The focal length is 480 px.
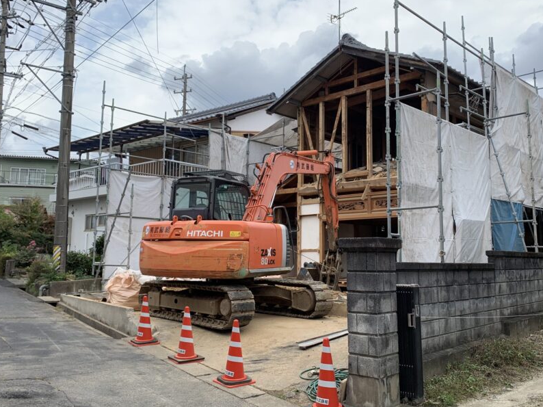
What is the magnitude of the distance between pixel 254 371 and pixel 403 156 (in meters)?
5.68

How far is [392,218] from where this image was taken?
13927 millimetres

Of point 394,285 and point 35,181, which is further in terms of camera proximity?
point 35,181

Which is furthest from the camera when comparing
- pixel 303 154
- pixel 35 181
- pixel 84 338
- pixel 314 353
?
pixel 35 181

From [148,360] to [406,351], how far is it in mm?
4048

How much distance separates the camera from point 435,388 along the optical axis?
5.18 m

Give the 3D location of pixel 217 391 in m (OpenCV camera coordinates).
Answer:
(-0.62, 2.18, 5.69)

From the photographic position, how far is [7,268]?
19.2 meters

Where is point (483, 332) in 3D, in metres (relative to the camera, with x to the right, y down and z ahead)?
(2.99, 1.82, 6.70)

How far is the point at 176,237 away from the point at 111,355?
2697 millimetres

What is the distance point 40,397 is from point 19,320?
19.3ft

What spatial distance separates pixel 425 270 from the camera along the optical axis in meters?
5.58

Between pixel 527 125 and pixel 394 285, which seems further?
pixel 527 125

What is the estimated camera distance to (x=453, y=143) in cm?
1094

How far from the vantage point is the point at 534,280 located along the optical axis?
27.4ft

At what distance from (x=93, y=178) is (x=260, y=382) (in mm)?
18217

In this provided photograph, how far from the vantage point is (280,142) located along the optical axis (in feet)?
64.2

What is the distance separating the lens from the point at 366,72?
1484cm

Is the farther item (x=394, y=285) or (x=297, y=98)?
(x=297, y=98)

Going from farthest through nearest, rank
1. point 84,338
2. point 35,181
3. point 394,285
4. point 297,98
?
point 35,181 > point 297,98 > point 84,338 > point 394,285

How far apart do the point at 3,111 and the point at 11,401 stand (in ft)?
75.2

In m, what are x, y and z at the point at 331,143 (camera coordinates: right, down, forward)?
(1.92, -1.93, 15.37)

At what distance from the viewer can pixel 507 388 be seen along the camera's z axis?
5.35 meters
